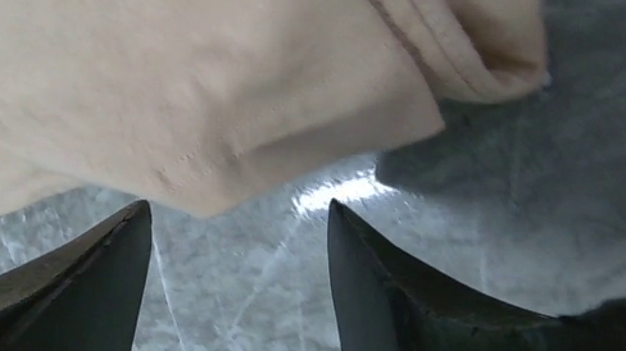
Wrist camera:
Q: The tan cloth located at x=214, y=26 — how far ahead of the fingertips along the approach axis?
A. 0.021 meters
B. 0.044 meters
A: B. 0.044 meters
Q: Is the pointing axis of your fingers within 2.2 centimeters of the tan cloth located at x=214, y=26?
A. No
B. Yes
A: A. No
